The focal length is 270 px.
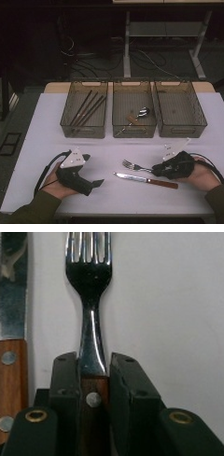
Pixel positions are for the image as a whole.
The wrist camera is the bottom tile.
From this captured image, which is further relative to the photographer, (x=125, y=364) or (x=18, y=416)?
(x=125, y=364)

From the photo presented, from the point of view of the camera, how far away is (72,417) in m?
0.071

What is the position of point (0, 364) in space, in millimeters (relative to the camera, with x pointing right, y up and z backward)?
(-45, -8, -102)

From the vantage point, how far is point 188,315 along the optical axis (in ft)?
0.429

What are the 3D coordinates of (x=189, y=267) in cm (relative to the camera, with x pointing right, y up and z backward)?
(3.8, 3.8, -14.3)

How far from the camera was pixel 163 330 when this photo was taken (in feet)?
0.413

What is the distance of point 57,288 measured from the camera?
0.129m

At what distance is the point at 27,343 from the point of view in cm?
11.4

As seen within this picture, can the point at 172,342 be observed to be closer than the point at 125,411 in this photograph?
No

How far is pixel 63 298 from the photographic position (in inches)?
5.00

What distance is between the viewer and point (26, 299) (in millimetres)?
120

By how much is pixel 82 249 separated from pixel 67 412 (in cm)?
8.5

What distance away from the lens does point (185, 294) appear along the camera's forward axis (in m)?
0.136

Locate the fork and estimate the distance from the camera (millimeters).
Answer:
(89, 300), 123 millimeters

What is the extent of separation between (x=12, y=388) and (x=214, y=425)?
0.080 m

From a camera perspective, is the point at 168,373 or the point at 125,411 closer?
the point at 125,411

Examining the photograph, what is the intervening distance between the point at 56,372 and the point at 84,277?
2.32 inches

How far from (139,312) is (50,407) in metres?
0.072
